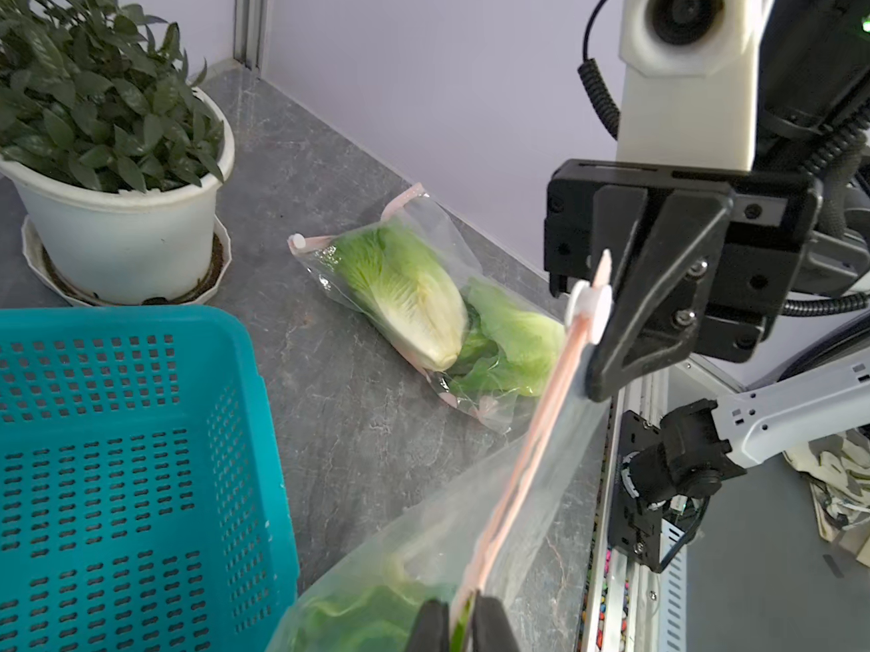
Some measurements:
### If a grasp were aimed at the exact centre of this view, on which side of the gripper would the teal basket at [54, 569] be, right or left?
Left

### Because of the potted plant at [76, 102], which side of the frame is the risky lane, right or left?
Left

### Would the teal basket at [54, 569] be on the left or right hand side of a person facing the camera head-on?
Right

